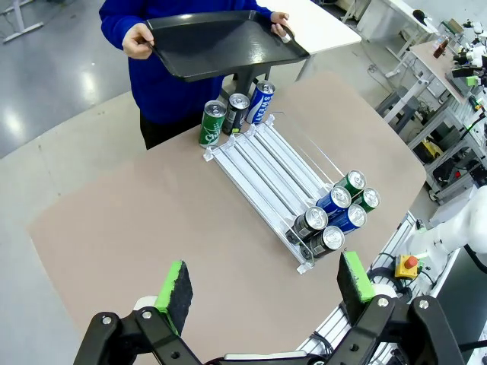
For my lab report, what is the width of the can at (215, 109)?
Maybe 0.044 m.
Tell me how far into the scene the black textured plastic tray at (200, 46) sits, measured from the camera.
I'd estimate 0.610 m.
